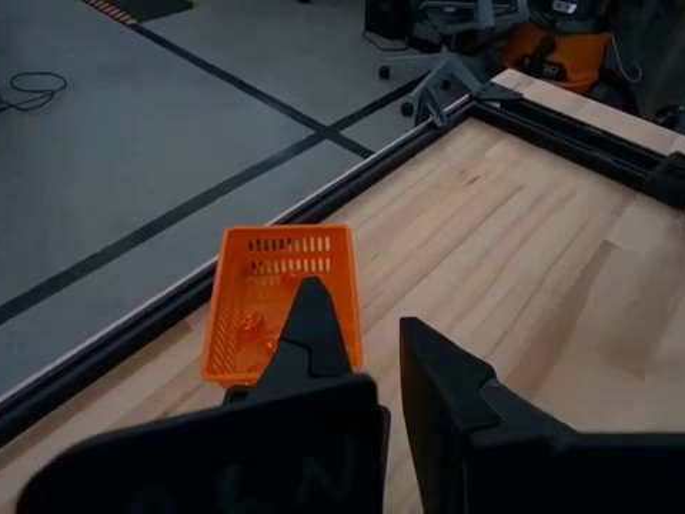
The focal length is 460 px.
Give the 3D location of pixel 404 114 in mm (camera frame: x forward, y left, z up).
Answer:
(2364, -322, 730)

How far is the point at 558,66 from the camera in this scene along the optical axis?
2.286 metres

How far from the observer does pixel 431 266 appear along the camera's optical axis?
475 millimetres

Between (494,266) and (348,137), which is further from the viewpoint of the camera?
(348,137)

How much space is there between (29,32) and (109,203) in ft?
6.070

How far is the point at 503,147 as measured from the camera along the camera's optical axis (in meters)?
0.626

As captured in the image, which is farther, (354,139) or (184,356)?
(354,139)

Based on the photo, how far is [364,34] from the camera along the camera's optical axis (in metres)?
3.089

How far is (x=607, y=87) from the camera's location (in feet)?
7.767

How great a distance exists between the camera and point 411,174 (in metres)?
0.583

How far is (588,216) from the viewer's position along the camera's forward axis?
530mm

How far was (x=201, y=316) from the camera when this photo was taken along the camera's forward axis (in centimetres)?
43.1

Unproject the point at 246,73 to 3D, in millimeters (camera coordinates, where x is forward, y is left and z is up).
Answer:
(2646, 537, 1033)

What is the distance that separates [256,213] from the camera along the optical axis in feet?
5.968

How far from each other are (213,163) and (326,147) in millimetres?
504

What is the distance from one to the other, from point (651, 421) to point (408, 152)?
401 millimetres

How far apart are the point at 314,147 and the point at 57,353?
4.256 ft

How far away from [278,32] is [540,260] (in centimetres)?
304.9

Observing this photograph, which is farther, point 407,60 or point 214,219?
point 407,60

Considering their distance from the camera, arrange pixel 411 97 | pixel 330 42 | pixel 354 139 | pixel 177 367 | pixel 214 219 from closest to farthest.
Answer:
pixel 177 367, pixel 214 219, pixel 354 139, pixel 411 97, pixel 330 42

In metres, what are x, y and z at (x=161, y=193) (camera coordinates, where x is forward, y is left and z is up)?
(1.903, 0.719, 0.254)

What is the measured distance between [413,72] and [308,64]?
2.021 feet

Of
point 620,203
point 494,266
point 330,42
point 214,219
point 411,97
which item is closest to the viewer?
point 494,266
